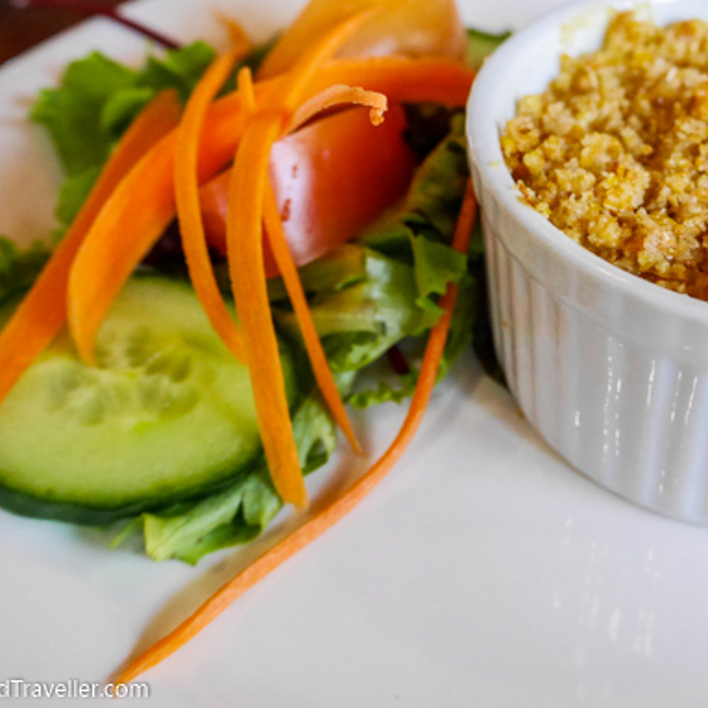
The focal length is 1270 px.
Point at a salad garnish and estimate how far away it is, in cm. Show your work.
Pixel: (220, 278)
Edges: (15, 511), (453, 6)
Span in pixels = sqrt((453 - 15)**2 + (511 - 6)**2) = 668 px
Physical span ~ 10.5 cm
Distance from the camera = focal length * physical span / span in pixels = 1270 * 10.5 / 668 = 20.0 cm
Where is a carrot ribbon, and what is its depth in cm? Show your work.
Pixel: (341, 501)
Edges: (119, 683), (474, 198)
Span in pixels = sqrt((474 - 119)**2 + (683 - 198)**2) = 601 px
Physical span ~ 8.3 cm
Distance from the camera = focal length * physical span / span in pixels = 1270 * 8.3 / 601 = 17.5 cm
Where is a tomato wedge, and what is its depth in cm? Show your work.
Pixel: (326, 183)
Edges: (207, 239), (405, 145)
Span in pixels = sqrt((405 - 207)**2 + (239 - 145)**2) = 219 px
Physical span ~ 3.6 cm
Distance from the camera = focal length * physical span / span in pixels = 1270 * 3.6 / 219 = 20.9 cm
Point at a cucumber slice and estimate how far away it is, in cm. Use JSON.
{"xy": [109, 415], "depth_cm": 18.4}
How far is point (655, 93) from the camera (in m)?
0.191
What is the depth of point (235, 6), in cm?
26.4
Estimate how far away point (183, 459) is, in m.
0.180
